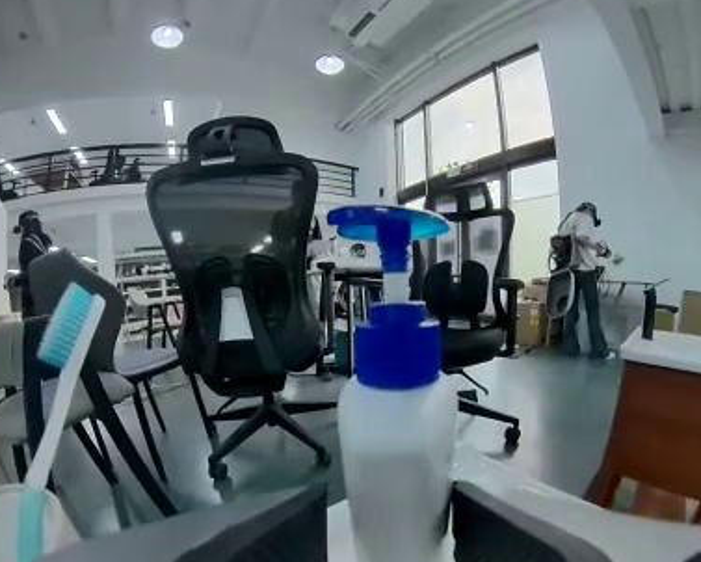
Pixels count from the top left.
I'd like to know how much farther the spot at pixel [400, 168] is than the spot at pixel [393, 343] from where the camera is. Estimated 563.2 cm.
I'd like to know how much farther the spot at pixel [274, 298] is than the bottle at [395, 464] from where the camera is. Estimated 82.2 cm.
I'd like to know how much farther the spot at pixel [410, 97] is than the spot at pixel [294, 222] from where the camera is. Estimated 437.5 cm.
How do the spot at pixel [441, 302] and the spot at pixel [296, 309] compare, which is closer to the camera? The nearer one is the spot at pixel [296, 309].
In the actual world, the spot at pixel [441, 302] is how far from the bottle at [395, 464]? 127.9 cm or so.
